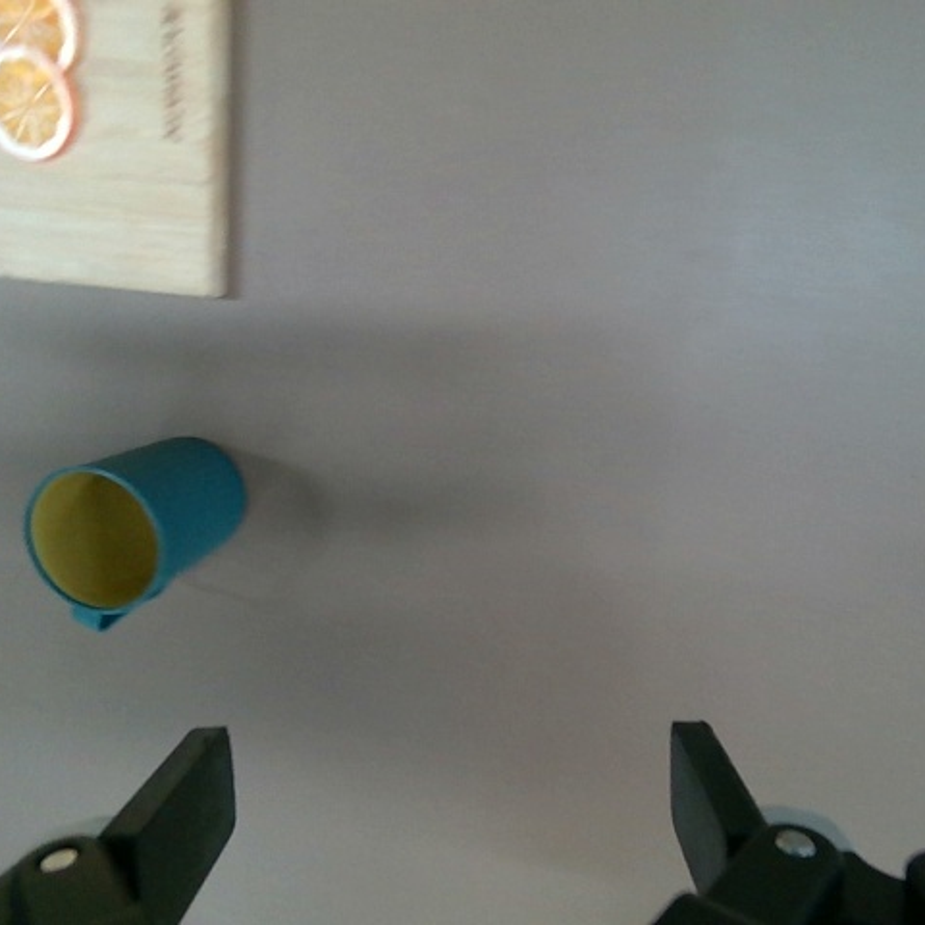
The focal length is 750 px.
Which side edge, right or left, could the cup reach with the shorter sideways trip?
left

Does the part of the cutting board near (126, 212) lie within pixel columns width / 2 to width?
no

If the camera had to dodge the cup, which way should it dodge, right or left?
right

